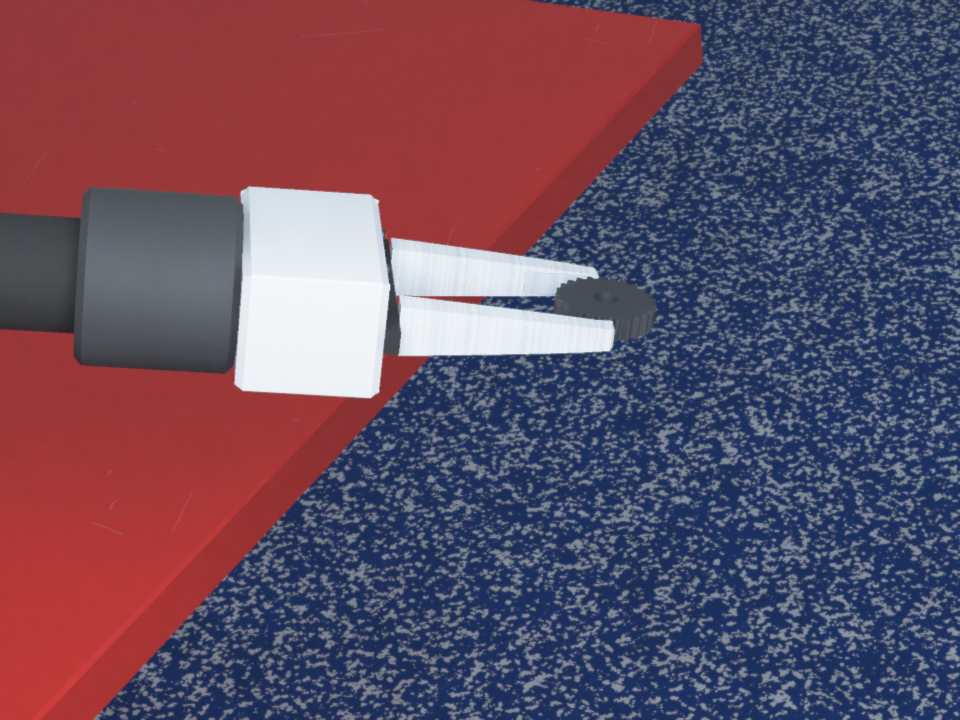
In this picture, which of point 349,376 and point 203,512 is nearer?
point 349,376

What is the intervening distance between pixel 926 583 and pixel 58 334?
1171 millimetres

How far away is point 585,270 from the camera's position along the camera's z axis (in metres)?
1.13

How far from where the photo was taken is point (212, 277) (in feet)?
3.47

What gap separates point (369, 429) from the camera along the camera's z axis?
9.000 feet

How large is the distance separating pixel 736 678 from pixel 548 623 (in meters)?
0.18

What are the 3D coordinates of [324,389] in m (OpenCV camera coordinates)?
(-0.060, 0.011, 1.067)

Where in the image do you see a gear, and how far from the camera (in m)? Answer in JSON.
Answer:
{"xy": [608, 305], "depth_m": 1.102}

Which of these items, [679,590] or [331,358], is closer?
[331,358]

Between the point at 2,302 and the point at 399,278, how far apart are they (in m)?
0.16

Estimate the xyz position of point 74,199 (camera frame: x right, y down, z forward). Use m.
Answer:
(-0.235, -0.093, 1.615)

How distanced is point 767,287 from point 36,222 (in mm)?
1900

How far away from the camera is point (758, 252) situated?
297.4cm

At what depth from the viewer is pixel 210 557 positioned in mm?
1318

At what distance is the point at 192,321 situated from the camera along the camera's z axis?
105.9 centimetres

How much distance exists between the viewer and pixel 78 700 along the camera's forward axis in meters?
1.24

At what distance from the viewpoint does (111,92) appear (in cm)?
173.2
